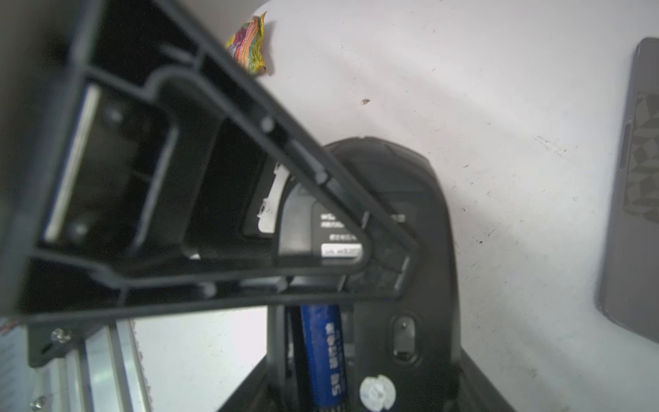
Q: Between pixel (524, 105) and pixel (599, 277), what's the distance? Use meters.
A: 0.160 m.
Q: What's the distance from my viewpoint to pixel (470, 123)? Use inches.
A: 9.2 in.
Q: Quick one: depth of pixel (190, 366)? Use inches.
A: 7.5 in.
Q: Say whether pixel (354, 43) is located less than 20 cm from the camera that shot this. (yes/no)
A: No.
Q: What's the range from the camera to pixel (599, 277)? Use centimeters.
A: 15.9 cm.
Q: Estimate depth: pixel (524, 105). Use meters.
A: 0.233 m.
